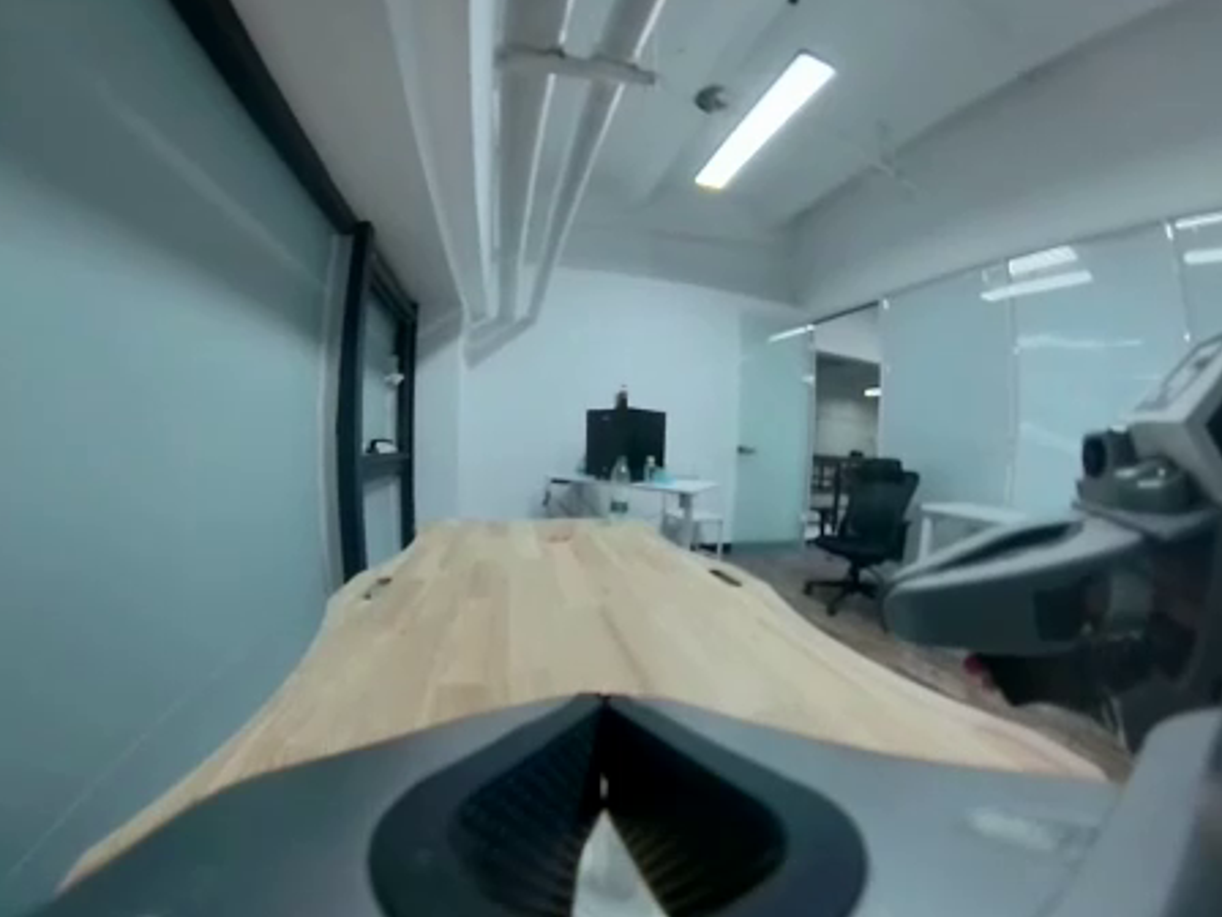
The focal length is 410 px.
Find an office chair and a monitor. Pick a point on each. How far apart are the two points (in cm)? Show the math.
Office chair: pixel (868, 528), depth ≈ 266.0 cm
Monitor: pixel (626, 446), depth ≈ 257.6 cm
Gap in the image plane ≈ 186.7 cm
Depth gap = 266.0 − 257.6 = 8.4 cm
Total distance = √(gap in the image plane² + depth gap²) = √(186.7² + 8.4²) = 186.9 cm
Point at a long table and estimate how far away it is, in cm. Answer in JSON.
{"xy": [563, 604], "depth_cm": 66.6}
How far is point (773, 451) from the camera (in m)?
3.86
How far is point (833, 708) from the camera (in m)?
0.37
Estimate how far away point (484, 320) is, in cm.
309.5
